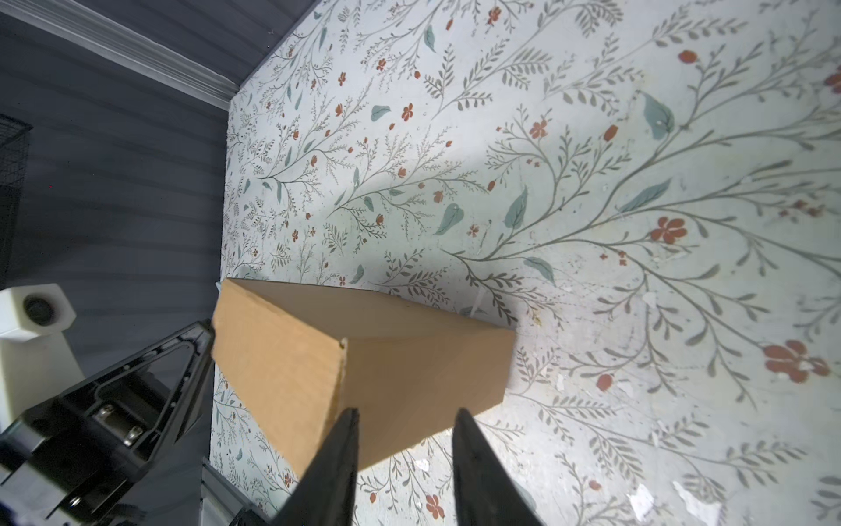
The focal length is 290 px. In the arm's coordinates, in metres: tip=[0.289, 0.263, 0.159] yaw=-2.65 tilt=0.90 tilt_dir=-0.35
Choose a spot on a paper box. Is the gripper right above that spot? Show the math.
Paper box: pixel (316, 349)
Spot straight below the gripper: (545, 363)
Gap right in the picture ≈ -0.041 m
Gap up in the picture ≈ 0.019 m
Picture right, in the arm's axes = (cos(yaw), sin(yaw)) = (cos(-2.65), sin(-2.65)) = (-0.882, -0.472)
Picture up, in the arm's axes = (-sin(yaw), cos(yaw)) = (0.472, -0.882)
Move = gap right × picture right + gap up × picture up = -0.041 × (-0.882, -0.472) + 0.019 × (0.472, -0.882) = (0.045, 0.003) m
New position = tip + move = (0.289, 0.263) + (0.045, 0.003) = (0.334, 0.266) m
Distance to move = √(0.045² + 0.003²) = 0.045 m
Lined up (within 0.02 m)? 0.045 ≥ 0.02, so no
